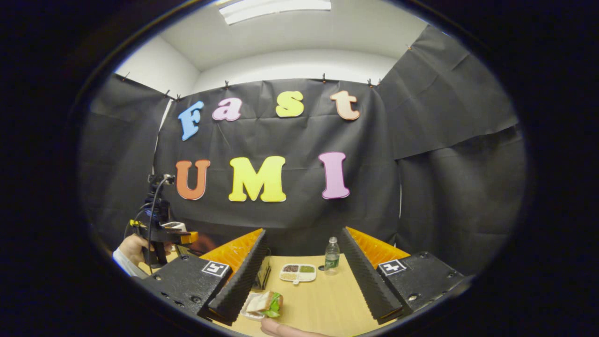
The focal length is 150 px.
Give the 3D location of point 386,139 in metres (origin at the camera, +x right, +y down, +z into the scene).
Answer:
(0.562, -0.237, 0.858)

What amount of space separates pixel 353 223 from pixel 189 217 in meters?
1.094

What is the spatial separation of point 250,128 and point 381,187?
93.0 cm

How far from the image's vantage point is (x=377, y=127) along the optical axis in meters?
0.879

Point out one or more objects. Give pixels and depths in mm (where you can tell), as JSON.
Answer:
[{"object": "sandwich", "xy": [265, 303]}, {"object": "bottle", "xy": [332, 255], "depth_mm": 525}, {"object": "divided dish", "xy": [297, 273], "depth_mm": 535}]

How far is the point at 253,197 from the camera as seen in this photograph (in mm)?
851

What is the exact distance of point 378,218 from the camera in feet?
2.596

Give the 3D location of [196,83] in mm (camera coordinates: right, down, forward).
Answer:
(-1428, -1366, 1334)

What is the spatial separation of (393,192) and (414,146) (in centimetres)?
34.3

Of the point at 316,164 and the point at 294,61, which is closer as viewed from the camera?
the point at 316,164

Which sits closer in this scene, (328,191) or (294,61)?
(328,191)

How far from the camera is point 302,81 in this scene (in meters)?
0.952

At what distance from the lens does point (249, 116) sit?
0.924 m

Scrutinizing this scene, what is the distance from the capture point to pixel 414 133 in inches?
24.55

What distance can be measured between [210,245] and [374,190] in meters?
1.143

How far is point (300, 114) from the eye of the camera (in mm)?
919

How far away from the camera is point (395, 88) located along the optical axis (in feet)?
2.356

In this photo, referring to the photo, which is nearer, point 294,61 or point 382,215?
point 382,215
